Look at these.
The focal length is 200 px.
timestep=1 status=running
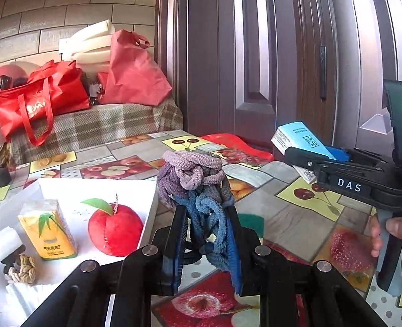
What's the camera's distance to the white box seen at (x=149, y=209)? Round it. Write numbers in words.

Nine inches

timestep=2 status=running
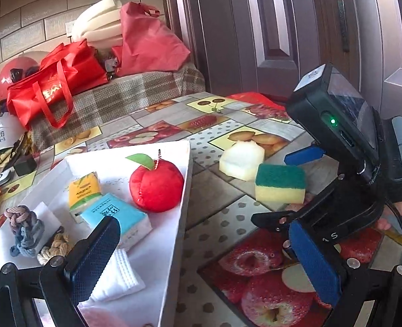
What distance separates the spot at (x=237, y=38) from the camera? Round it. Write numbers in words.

Thirty-two inches

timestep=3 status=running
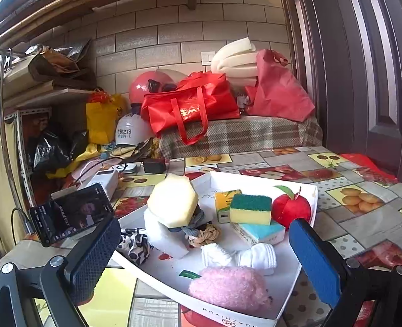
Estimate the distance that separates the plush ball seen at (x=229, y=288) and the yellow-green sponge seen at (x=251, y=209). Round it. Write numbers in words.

Five inches

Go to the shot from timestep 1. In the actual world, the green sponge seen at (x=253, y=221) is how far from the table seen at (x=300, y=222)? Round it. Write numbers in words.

Three inches

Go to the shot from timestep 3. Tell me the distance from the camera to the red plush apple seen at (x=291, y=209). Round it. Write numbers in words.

Eleven inches

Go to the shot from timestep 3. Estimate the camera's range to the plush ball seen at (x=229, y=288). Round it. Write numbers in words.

Six inches

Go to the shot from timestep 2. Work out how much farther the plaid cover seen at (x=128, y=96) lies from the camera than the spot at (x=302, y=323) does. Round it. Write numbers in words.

Twenty-four inches

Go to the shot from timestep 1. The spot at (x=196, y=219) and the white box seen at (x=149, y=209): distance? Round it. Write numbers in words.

Six inches

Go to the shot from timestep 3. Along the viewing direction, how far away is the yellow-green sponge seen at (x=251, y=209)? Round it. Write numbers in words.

Ten inches

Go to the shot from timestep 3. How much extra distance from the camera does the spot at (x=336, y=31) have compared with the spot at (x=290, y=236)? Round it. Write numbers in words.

Twenty-three inches

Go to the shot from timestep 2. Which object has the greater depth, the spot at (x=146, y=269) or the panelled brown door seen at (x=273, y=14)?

The panelled brown door seen at (x=273, y=14)

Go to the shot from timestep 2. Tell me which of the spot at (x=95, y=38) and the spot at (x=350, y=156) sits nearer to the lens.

The spot at (x=350, y=156)

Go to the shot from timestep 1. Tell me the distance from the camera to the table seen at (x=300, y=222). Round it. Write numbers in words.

Ten inches

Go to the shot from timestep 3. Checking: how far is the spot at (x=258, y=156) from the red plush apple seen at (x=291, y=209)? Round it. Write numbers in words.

Seventeen inches

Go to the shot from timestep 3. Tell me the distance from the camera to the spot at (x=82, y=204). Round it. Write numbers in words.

Thirteen inches

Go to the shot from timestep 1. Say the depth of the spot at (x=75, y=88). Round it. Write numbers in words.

Twenty-five inches

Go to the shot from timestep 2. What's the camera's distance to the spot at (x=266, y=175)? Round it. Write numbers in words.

Nine inches

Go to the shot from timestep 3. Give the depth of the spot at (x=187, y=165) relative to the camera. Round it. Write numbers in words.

Twenty-seven inches

